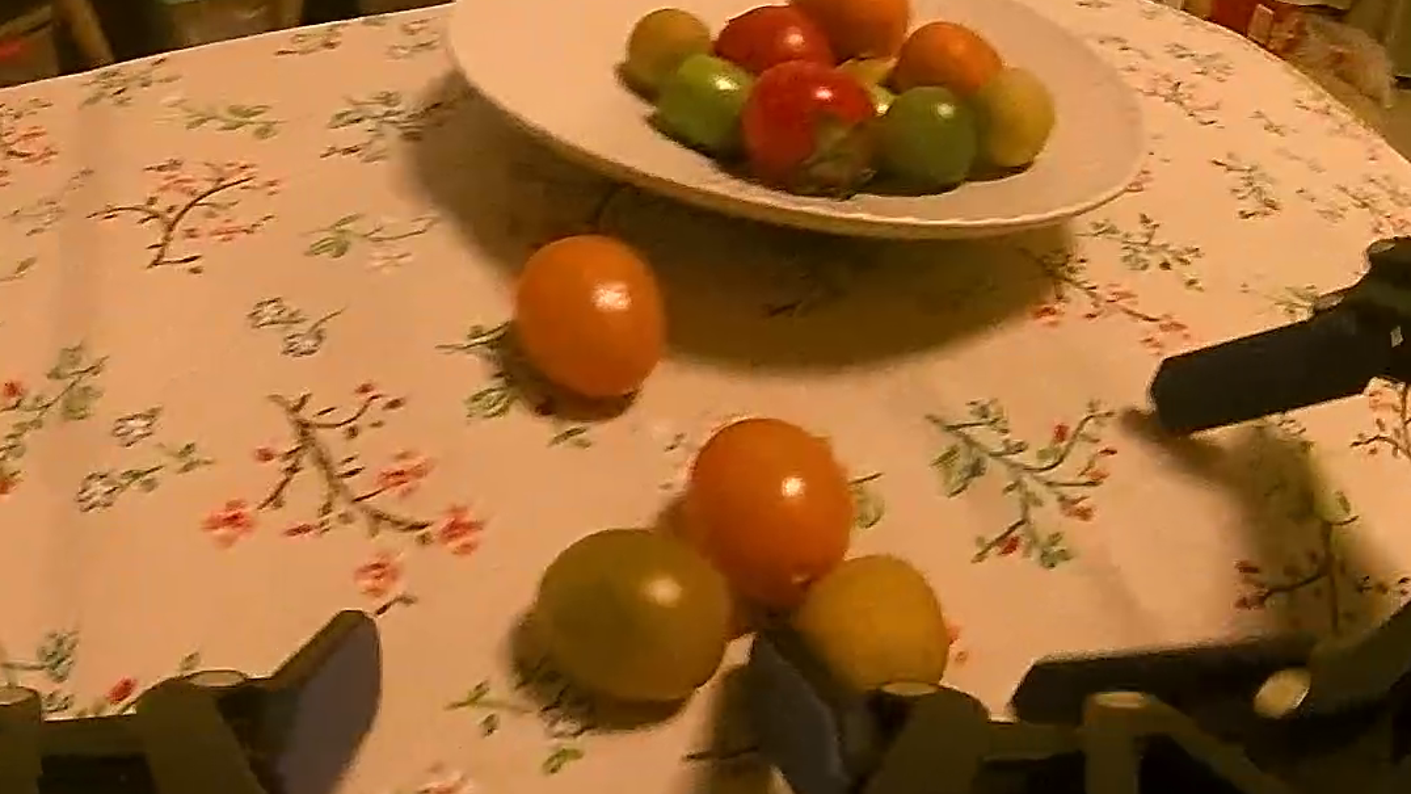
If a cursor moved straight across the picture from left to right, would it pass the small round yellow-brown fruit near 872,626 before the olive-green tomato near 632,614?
No
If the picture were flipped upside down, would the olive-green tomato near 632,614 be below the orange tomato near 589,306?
No
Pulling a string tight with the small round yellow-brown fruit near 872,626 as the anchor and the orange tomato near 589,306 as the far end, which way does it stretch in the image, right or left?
Left
